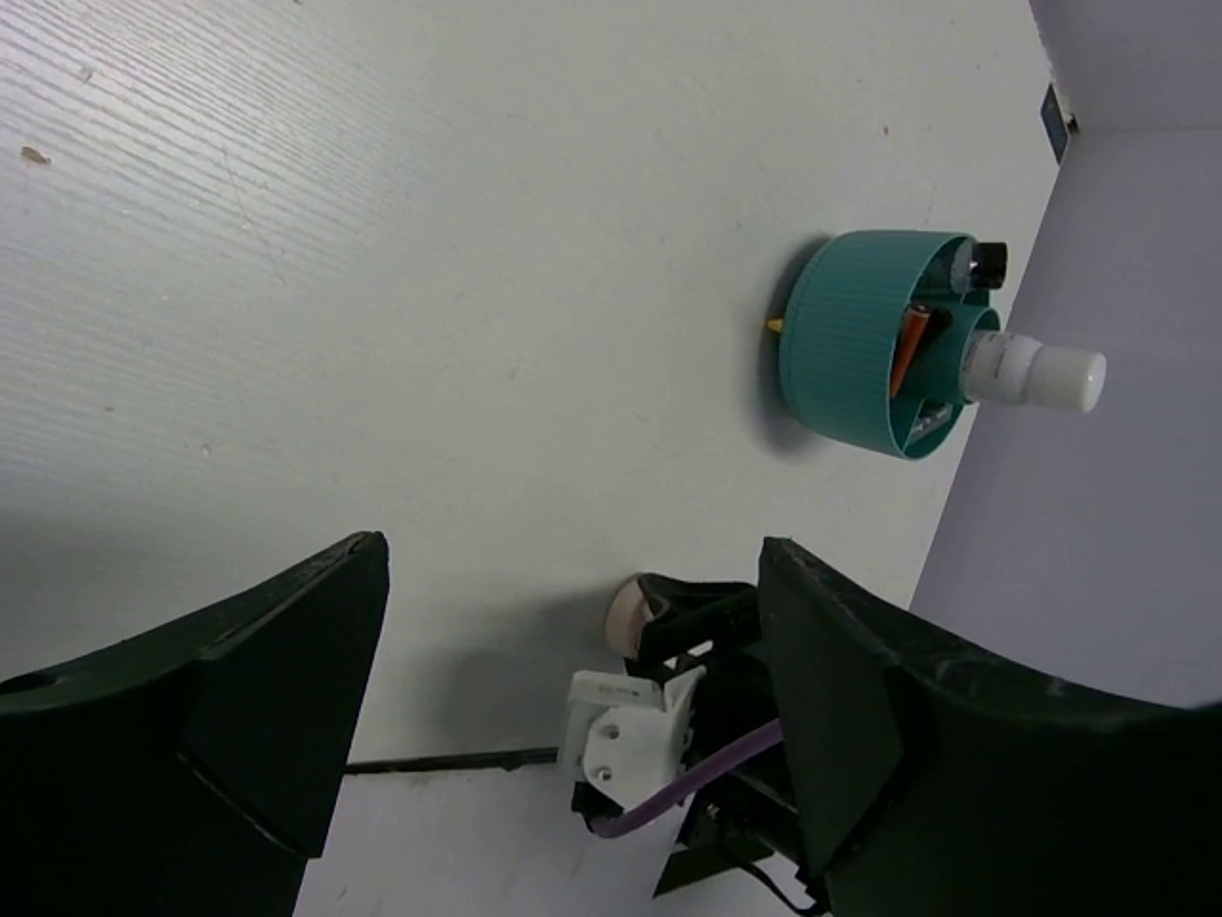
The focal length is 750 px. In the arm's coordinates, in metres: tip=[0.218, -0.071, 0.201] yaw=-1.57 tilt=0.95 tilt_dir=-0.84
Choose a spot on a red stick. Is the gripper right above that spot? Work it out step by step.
Red stick: at (909, 341)
Where the gripper would land: (218, 402)
Offset right in the image ≈ 0.351 m
Offset up in the image ≈ -0.004 m
Image right, in the arm's axes = (cos(yaw), sin(yaw)) = (cos(-1.57), sin(-1.57)) = (0.001, -1.000)
Image up, in the arm's axes = (-sin(yaw), cos(yaw)) = (1.000, 0.001)
Move = offset right * image right + offset up * image up = 0.351 * (0.001, -1.000) + (-0.004) * (1.000, 0.001) = (-0.004, -0.351) m
New position = tip + move = (0.218, -0.071) + (-0.004, -0.351) = (0.214, -0.422) m
Length of the move = sqrt((-0.004)^2 + (-0.351)^2) = 0.351 m
Lined up (within 0.02 m)? 0.351 >= 0.02, so no
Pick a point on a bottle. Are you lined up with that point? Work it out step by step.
Bottle: at (1032, 369)
Where the gripper would land: (218, 402)
Offset right in the image ≈ 0.389 m
Offset up in the image ≈ -0.019 m, after correcting for the viewing angle (in raw pixels, the point is above the landing spot)
Image right, in the arm's axes = (cos(yaw), sin(yaw)) = (cos(-1.57), sin(-1.57)) = (0.001, -1.000)
Image up, in the arm's axes = (-sin(yaw), cos(yaw)) = (1.000, 0.001)
Move = offset right * image right + offset up * image up = 0.389 * (0.001, -1.000) + (-0.019) * (1.000, 0.001) = (-0.019, -0.389) m
New position = tip + move = (0.218, -0.071) + (-0.019, -0.389) = (0.199, -0.460) m
Length of the move = sqrt((-0.019)^2 + (-0.389)^2) = 0.389 m
Lined up (within 0.02 m)? 0.389 >= 0.02, so no
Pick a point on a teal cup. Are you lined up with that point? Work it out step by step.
Teal cup: at (841, 344)
Where the gripper would land: (218, 402)
Offset right in the image ≈ 0.340 m
Offset up in the image ≈ -0.009 m, after correcting for the viewing angle (in raw pixels, the point is above the landing spot)
Image right, in the arm's axes = (cos(yaw), sin(yaw)) = (cos(-1.57), sin(-1.57)) = (0.001, -1.000)
Image up, in the arm's axes = (-sin(yaw), cos(yaw)) = (1.000, 0.001)
Move = offset right * image right + offset up * image up = 0.340 * (0.001, -1.000) + (-0.009) * (1.000, 0.001) = (-0.009, -0.340) m
New position = tip + move = (0.218, -0.071) + (-0.009, -0.340) = (0.209, -0.411) m
Length of the move = sqrt((-0.009)^2 + (-0.340)^2) = 0.340 m
Lined up (within 0.02 m)? 0.340 >= 0.02, so no
